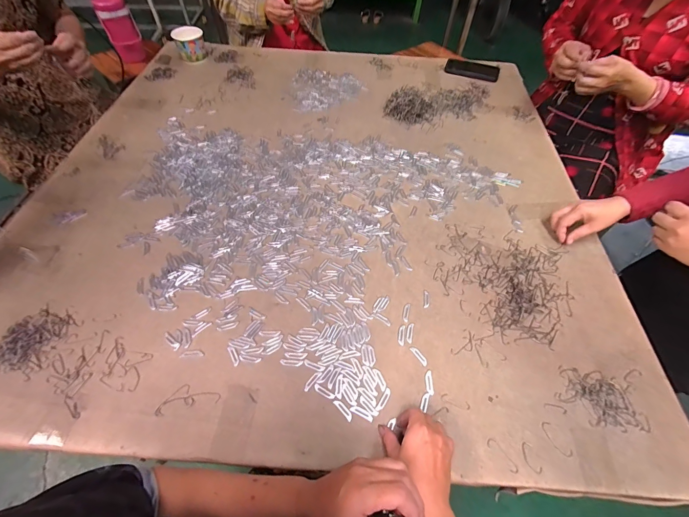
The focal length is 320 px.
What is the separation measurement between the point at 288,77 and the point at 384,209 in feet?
2.124

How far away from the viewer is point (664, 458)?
444mm

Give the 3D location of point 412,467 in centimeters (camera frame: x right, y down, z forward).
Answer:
(7.9, 24.3, 36.6)

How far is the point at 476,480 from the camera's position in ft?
1.386

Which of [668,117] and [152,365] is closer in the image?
[152,365]

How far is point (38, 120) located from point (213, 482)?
3.677 ft

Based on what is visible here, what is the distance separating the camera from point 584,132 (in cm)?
91.8

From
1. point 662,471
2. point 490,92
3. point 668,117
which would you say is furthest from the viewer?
point 490,92

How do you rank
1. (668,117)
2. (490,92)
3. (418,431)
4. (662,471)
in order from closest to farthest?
(418,431) → (662,471) → (668,117) → (490,92)

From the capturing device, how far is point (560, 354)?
0.525m

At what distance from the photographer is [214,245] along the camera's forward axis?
2.058ft

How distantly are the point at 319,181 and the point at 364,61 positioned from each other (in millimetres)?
639

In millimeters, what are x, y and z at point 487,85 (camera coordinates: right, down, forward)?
(464, -561, 1025)

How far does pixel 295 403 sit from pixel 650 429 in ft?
1.720

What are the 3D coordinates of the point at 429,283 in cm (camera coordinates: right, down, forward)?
(16.0, 4.7, 59.3)

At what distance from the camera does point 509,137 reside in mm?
864

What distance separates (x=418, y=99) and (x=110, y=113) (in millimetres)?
860

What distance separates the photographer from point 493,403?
18.80 inches

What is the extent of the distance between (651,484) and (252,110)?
1110 millimetres

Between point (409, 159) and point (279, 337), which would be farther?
point (409, 159)

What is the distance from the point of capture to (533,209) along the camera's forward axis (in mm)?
716

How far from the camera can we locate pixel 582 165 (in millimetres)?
904

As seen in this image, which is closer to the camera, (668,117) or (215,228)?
(215,228)
